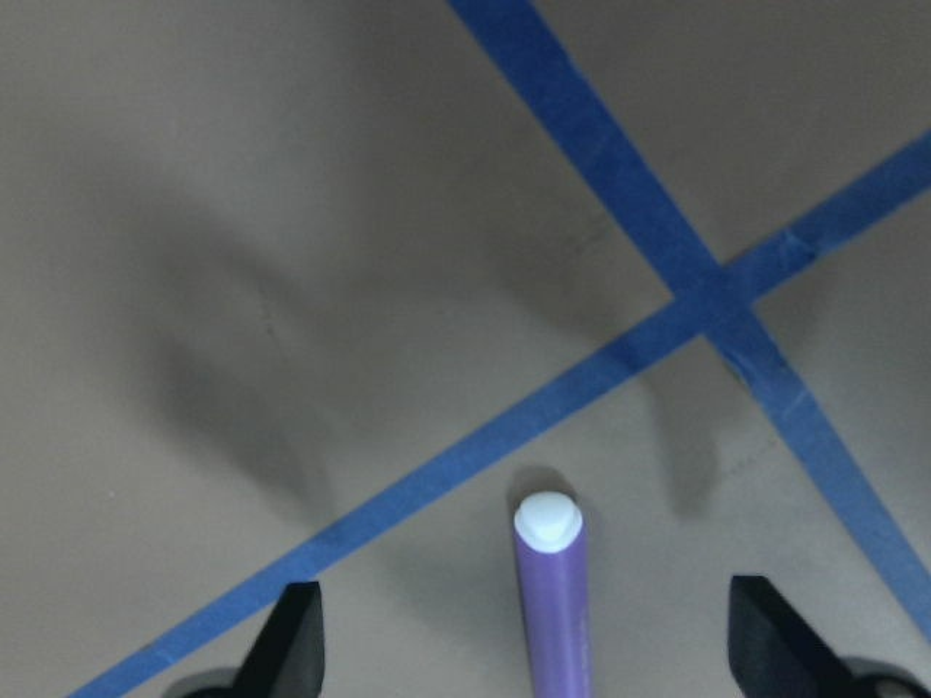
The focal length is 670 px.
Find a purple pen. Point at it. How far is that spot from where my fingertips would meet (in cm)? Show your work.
Where the fingertips would meet: at (521, 593), depth: about 16.0 cm
Purple pen: at (547, 519), depth: about 14.9 cm
Ahead = object depth - fingertip depth = 14.9 - 16.0 = -1.1 cm
Right of the fingertips: about 0.5 cm
Down from the fingertips: about -2.0 cm
Straight-line distance = sqrt(ahead^2 + right^2 + down^2) = sqrt((-1.1)^2 + 0.5^2 + (-2.0)^2) = 2.3 cm
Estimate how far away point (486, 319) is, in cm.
13.4
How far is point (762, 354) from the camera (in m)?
0.137
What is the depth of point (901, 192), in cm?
12.0
